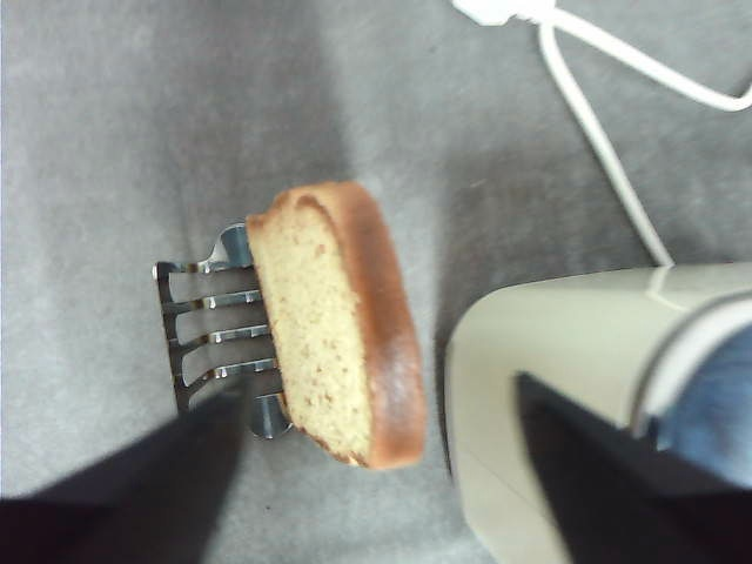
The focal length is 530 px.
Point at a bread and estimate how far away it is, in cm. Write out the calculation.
Location: (343, 334)
Endpoints: (309, 186), (373, 468)
Span in pixels = sqrt((373 - 309)^2 + (468 - 186)^2) = 289 px
Physical span ≈ 9.8 cm
Distance = focal length * physical span / span in pixels = 530 * 9.8 / 289 = 18.0 cm
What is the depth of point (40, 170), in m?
0.277
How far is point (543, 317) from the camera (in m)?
0.212
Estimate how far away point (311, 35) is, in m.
0.308
